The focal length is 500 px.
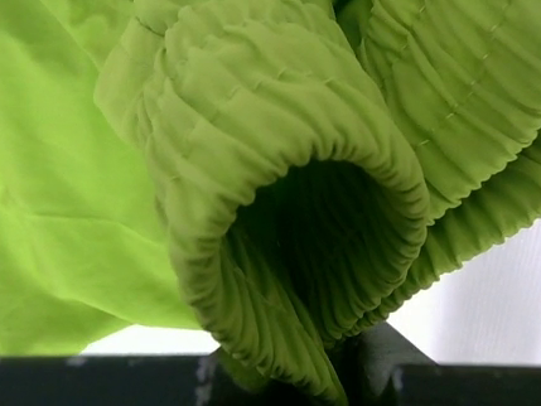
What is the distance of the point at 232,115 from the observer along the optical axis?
0.070 meters

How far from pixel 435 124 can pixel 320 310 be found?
0.145 feet

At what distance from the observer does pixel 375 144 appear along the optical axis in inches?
2.87

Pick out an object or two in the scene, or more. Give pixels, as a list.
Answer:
- ribbed waistband (295,291)

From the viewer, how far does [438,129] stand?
98 mm

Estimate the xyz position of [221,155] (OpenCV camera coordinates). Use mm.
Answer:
(-6, -6, 68)

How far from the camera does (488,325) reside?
1.223ft

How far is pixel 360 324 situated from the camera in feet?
0.309

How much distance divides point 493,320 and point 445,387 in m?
0.381

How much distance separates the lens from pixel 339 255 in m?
0.101

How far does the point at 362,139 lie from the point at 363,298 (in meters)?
0.038

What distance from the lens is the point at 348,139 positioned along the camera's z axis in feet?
0.231

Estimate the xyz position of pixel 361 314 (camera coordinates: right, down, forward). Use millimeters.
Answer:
(18, 22, 96)

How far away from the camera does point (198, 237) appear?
6.6 centimetres
